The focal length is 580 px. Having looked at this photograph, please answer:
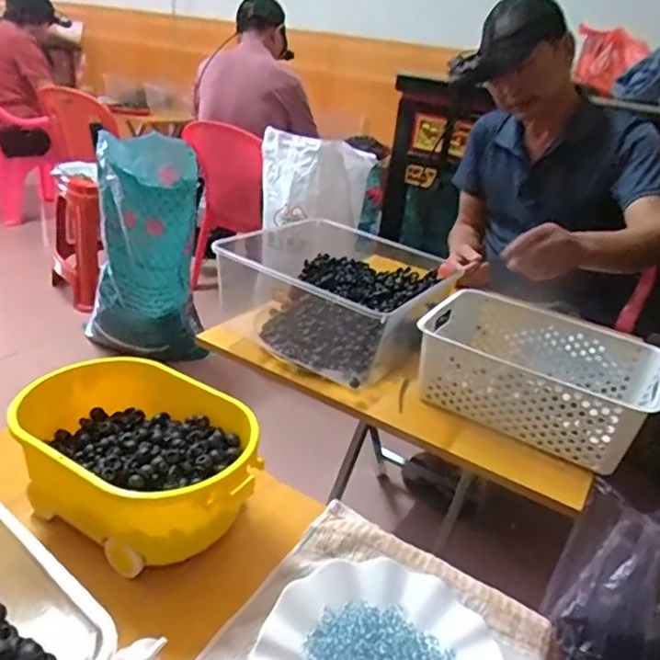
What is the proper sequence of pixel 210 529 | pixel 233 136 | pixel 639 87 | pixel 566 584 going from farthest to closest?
pixel 233 136 → pixel 639 87 → pixel 566 584 → pixel 210 529

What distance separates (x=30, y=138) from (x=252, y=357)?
2.208m

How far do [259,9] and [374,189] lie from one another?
0.752m

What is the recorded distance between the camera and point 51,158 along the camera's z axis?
256.4 cm

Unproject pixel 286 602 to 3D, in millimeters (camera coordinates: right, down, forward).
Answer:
(-35, 221, 471)

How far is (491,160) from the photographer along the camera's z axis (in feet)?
4.622

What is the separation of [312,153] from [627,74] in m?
0.883

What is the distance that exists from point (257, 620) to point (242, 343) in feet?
1.498

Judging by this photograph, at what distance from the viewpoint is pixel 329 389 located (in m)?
0.826

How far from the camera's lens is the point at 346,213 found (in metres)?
1.535

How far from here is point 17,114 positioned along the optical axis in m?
2.489

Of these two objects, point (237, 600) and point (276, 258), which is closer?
point (237, 600)

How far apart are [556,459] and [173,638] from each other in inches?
19.36

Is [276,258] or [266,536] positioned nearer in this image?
[266,536]

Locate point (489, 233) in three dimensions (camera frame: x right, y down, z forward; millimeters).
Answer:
(375, -228, 1365)

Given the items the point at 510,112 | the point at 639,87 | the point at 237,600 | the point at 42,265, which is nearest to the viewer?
the point at 237,600

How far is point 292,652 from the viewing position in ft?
1.459

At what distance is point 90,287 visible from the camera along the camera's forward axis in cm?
196.2

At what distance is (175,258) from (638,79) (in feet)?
4.313

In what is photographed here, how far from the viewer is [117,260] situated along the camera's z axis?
1.558 meters

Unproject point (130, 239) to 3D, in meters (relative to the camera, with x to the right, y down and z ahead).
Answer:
(-0.520, -0.236, 1.511)

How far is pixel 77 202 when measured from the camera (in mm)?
1954

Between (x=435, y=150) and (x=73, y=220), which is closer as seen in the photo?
(x=435, y=150)
